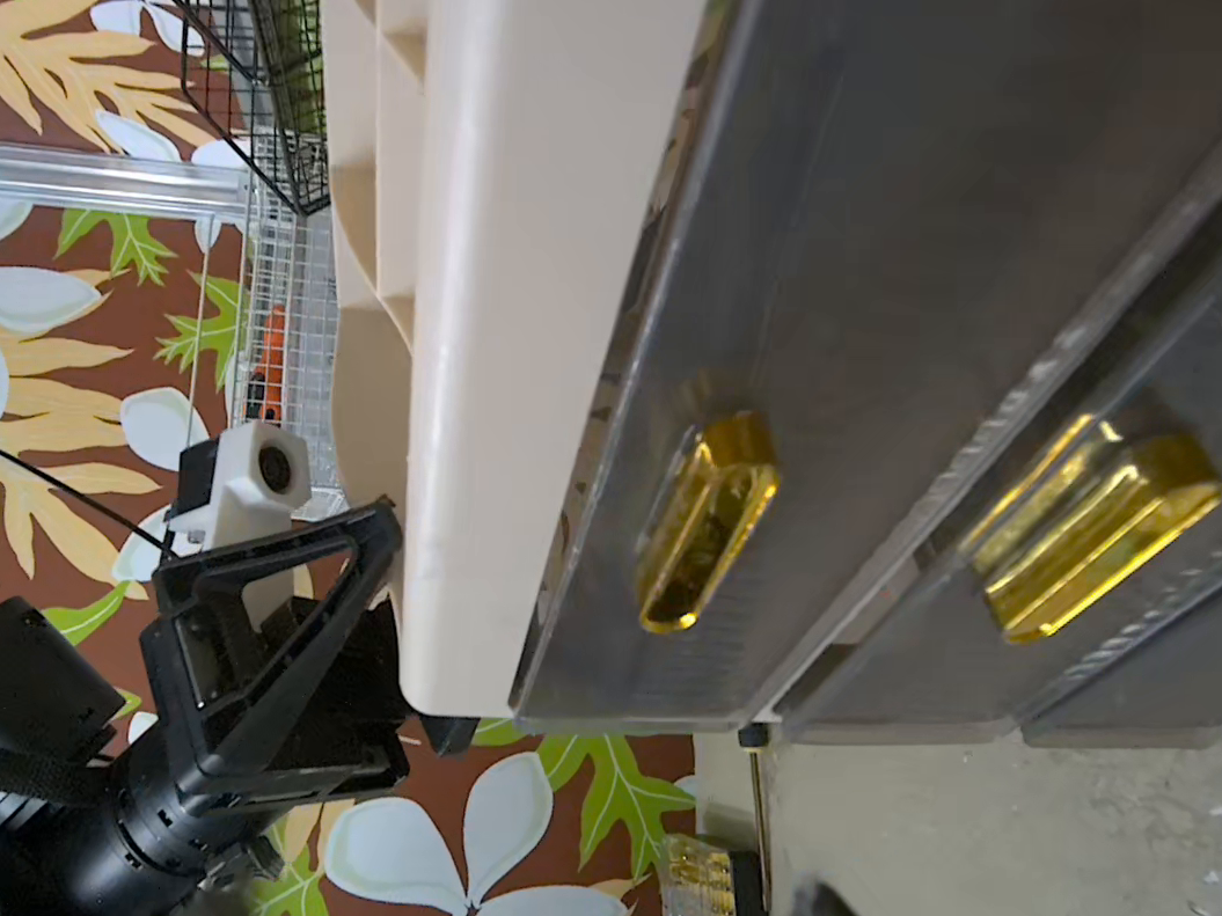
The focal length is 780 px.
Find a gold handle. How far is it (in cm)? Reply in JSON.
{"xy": [724, 476], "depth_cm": 11.8}
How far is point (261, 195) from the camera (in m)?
0.689
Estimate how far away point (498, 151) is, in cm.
9.0
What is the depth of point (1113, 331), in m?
0.108
